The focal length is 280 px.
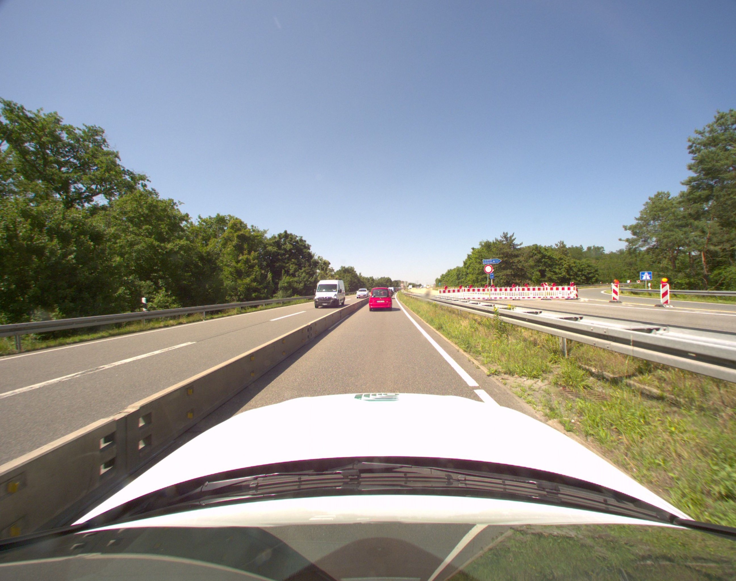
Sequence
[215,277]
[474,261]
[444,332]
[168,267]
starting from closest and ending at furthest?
[444,332] < [168,267] < [215,277] < [474,261]

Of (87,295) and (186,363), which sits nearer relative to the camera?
(186,363)

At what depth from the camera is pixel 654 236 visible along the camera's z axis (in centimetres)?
3786

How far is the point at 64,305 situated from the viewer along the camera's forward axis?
11.1 meters

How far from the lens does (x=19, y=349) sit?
7672 mm

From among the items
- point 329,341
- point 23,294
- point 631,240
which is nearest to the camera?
point 329,341

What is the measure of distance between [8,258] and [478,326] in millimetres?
17177

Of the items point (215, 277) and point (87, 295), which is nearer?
point (87, 295)

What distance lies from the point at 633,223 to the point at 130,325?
59145mm

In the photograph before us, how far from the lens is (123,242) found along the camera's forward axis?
18214mm

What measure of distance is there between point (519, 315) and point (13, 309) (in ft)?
58.0

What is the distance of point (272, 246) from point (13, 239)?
36.9 metres

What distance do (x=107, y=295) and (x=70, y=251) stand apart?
2262 millimetres

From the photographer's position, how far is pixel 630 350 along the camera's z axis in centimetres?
325

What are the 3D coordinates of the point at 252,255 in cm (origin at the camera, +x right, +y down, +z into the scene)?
(-1432, -388, 3262)

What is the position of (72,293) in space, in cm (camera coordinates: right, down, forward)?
(-1254, 17, 1148)

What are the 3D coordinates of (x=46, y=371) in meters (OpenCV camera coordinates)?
(-6.54, 1.63, 5.51)

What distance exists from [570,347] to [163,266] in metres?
25.3

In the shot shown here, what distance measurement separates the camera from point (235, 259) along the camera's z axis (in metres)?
31.4

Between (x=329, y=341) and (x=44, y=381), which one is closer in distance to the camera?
(x=44, y=381)

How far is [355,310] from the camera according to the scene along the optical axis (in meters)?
20.5

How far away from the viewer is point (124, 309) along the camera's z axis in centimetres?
1479

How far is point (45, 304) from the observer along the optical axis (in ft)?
36.8
